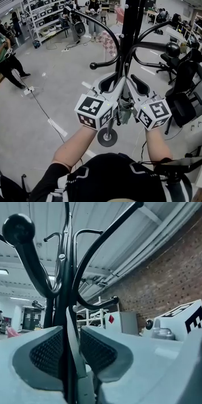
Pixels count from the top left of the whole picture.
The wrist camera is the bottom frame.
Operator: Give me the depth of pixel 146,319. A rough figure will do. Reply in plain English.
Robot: Estimated at 2.0 metres.
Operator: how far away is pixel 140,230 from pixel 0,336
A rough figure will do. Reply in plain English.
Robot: Somewhere around 7.8 metres.
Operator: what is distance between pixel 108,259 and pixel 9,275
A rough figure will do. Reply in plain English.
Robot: 3.6 metres
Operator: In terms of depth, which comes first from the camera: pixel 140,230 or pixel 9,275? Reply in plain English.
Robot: Pixel 140,230 is closest.
